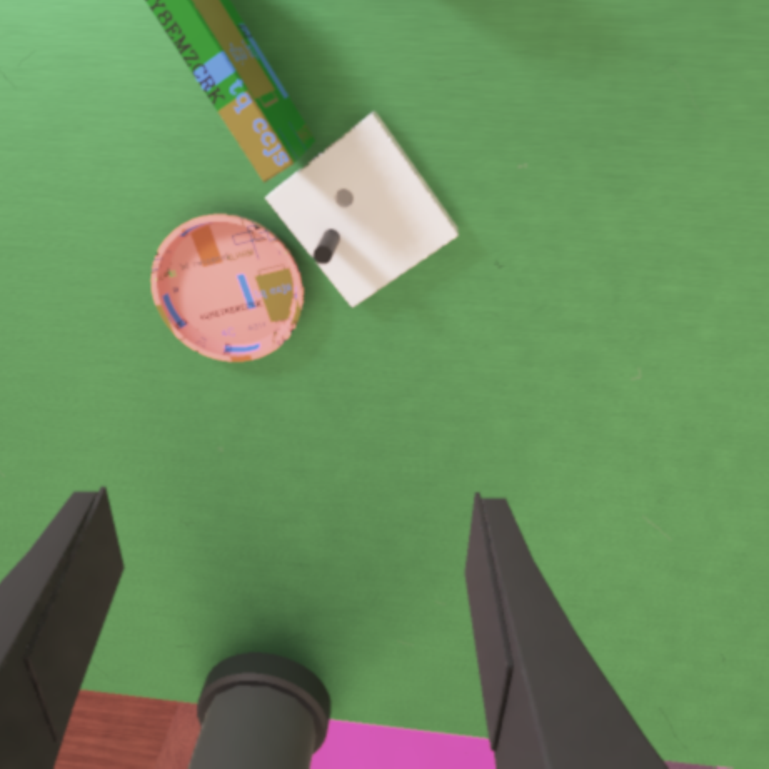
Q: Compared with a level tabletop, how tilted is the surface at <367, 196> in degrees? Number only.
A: 0
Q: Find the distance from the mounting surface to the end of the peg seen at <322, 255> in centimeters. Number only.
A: 3
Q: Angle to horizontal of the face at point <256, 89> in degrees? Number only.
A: 89
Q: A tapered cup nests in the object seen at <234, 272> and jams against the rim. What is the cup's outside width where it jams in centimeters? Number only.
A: 7
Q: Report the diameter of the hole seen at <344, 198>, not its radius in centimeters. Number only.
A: 1
